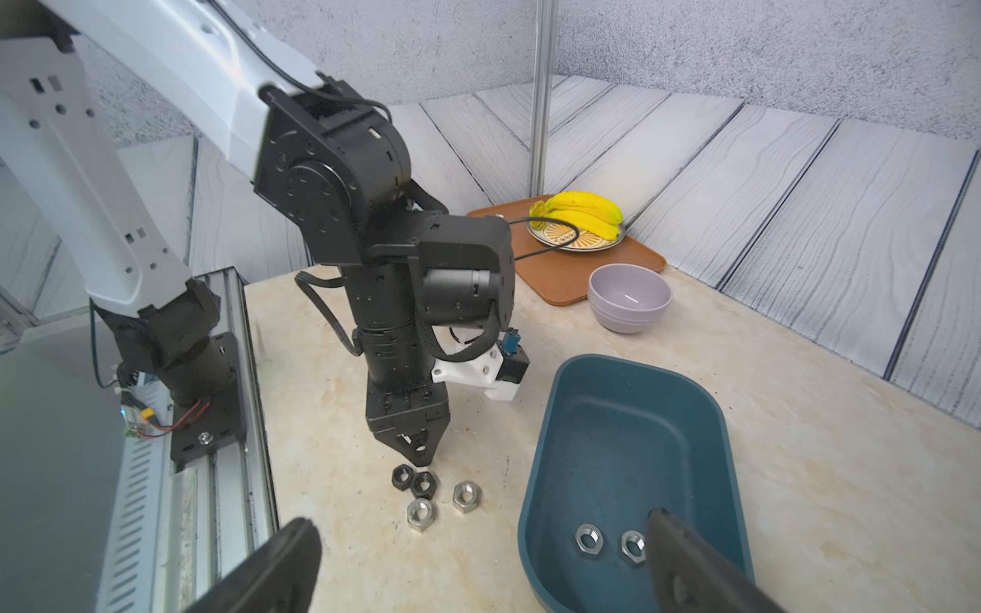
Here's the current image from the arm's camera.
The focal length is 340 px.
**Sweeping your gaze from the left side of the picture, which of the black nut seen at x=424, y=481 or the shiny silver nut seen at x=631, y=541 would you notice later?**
the shiny silver nut

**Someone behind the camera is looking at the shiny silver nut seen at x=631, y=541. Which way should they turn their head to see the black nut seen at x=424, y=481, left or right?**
left

